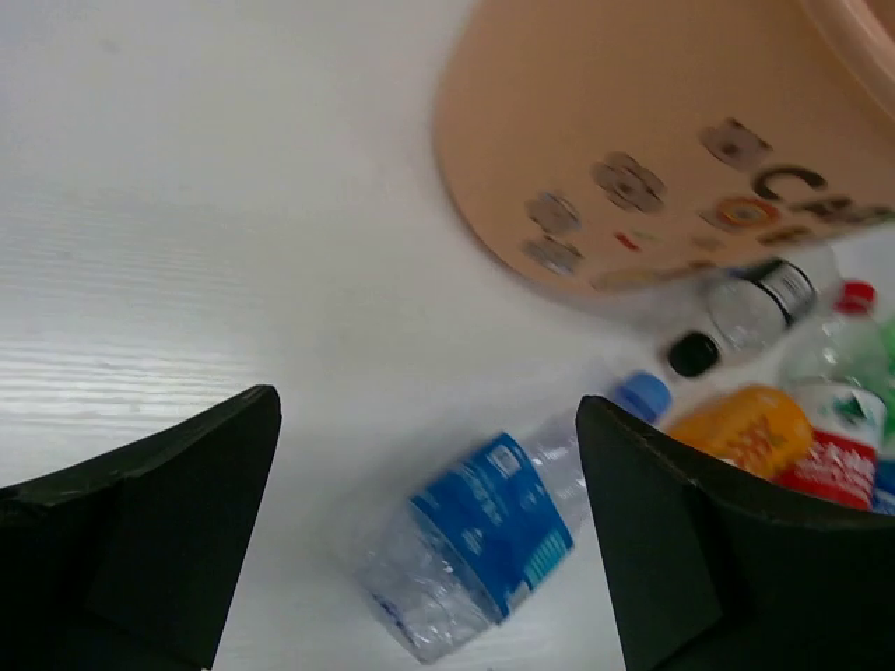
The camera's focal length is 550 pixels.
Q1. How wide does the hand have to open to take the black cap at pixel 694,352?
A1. Maybe 30 mm.

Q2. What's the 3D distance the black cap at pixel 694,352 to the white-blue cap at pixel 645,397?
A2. I get 53 mm.

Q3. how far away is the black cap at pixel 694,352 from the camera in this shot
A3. Estimated at 362 mm.

